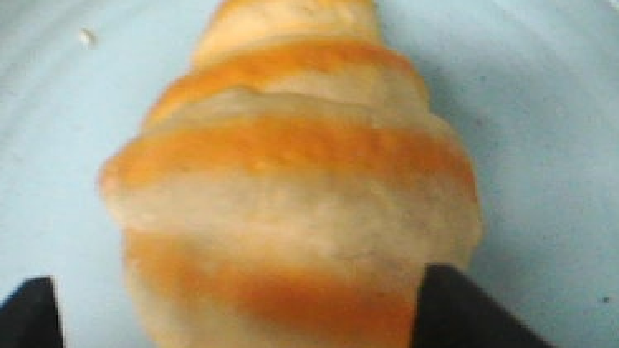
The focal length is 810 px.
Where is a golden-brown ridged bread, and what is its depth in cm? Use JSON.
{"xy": [288, 191], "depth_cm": 15.7}
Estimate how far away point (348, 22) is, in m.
0.187
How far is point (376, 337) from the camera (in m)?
0.157
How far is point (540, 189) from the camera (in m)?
0.206
